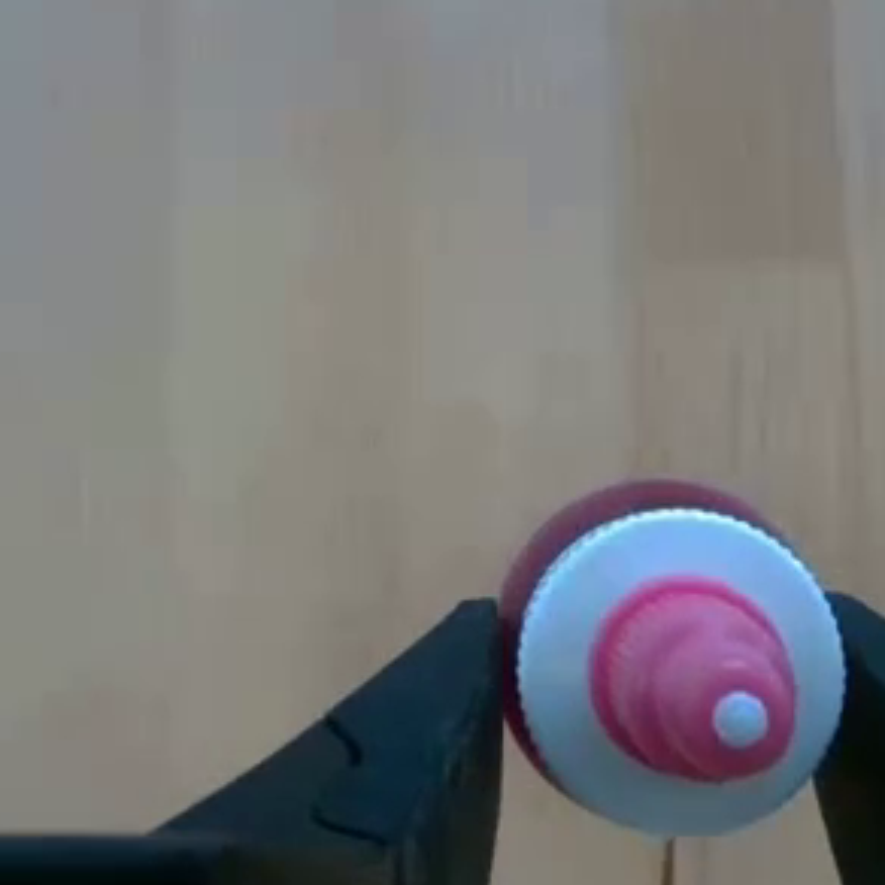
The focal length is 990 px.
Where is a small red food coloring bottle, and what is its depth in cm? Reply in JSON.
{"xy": [625, 522], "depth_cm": 8.5}
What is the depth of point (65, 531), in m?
0.20
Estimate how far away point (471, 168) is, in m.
0.20
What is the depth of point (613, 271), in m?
0.20
